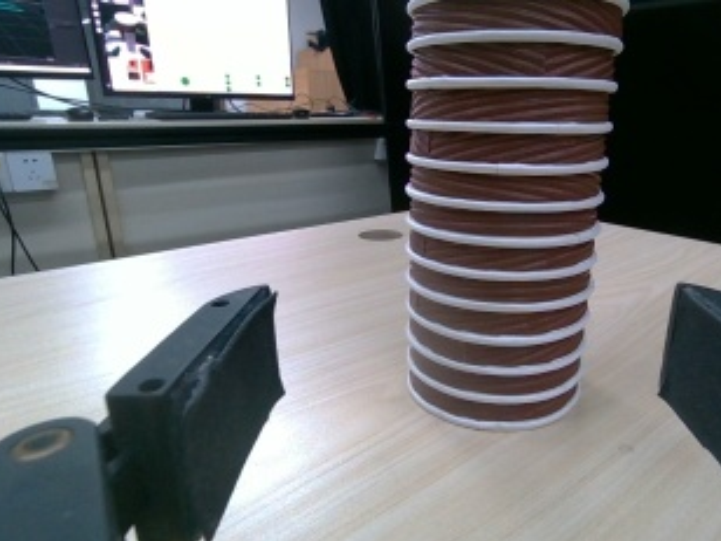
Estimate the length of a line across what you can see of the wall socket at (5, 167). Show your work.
True size ≈ 8.2 cm
Edges: (5, 153), (5, 190)
Apparent size = 190 - 153 = 37 px
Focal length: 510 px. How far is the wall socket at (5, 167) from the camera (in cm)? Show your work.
Distance = focal length * true size / apparent size = 510 * 8.2 / 37 = 113.0 cm
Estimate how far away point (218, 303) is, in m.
0.091
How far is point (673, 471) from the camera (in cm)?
19.6
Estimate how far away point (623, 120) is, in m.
0.793
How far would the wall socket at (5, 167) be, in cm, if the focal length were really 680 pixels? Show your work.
Distance = focal length * true size / apparent size = 680 * 8.2 / 37 = 150.7 cm
